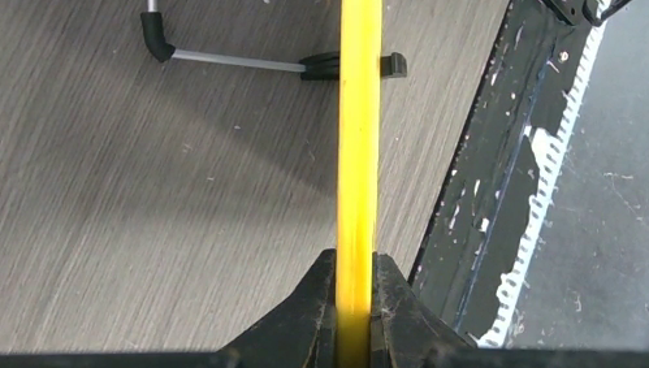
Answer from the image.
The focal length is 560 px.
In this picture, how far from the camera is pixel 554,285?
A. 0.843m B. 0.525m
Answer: B.
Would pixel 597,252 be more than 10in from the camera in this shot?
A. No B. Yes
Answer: B.
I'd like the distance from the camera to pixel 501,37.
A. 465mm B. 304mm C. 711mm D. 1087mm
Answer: A.
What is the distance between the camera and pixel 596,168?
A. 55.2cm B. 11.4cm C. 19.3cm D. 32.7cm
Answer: A.
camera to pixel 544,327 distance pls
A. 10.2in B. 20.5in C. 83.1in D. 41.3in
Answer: B.
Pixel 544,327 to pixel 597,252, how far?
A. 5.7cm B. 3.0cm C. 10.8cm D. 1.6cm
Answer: C.
